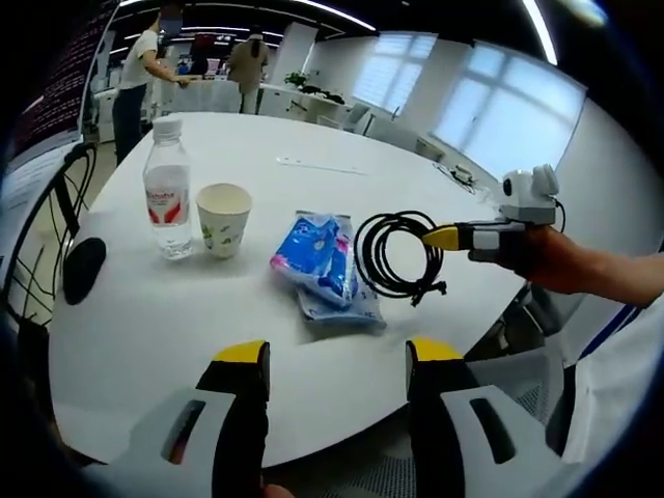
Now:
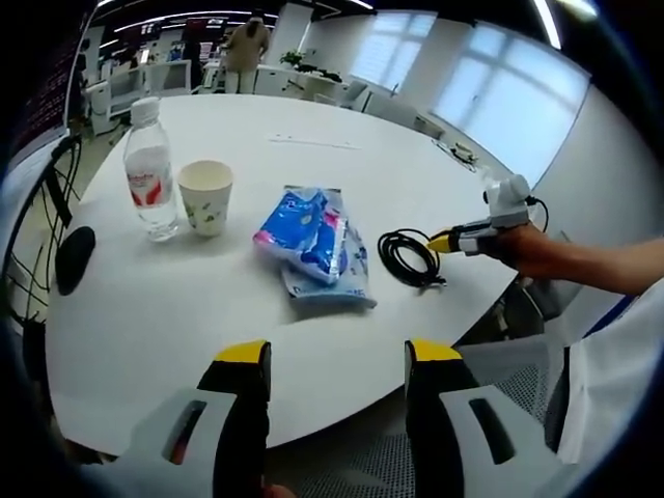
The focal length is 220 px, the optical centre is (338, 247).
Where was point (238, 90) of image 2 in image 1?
[241, 109]
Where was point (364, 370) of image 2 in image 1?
[376, 388]
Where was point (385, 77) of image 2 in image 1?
[386, 99]
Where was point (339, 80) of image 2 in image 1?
[342, 102]
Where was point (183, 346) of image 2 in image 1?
[199, 363]
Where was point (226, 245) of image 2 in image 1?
[241, 267]
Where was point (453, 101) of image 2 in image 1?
[453, 122]
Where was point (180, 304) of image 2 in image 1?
[196, 323]
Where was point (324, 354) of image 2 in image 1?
[338, 373]
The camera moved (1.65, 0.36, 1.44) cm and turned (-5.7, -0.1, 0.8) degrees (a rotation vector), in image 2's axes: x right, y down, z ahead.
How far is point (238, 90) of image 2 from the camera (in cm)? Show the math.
In image 1: (241, 109)
Lens distortion: too large to triangulate
Estimated depth ~ 199.7 cm
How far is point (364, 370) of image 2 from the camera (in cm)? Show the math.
In image 1: (376, 388)
Lens distortion: too large to triangulate
Estimated depth ~ 20.6 cm
